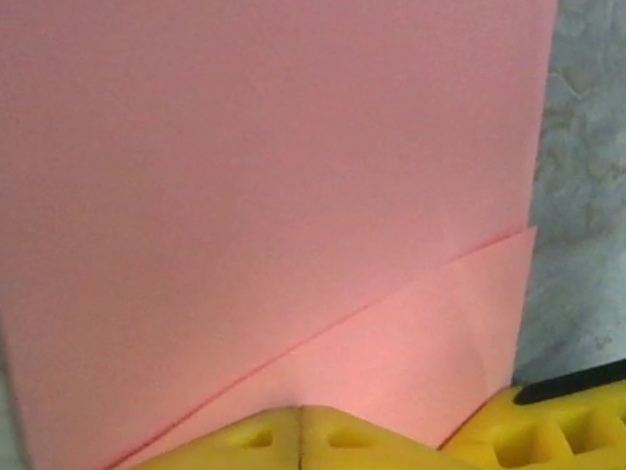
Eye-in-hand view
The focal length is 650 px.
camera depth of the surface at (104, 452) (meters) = 0.072
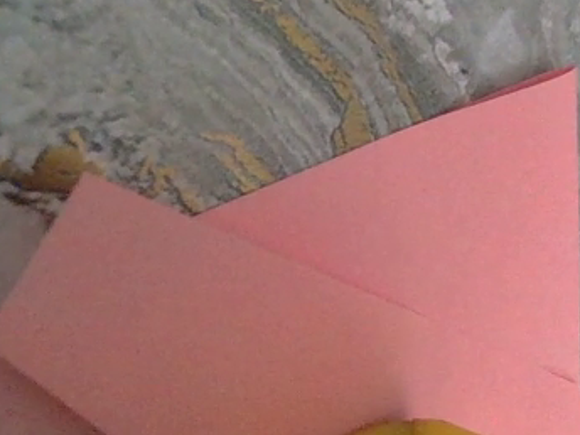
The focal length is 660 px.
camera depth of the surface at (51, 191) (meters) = 0.059
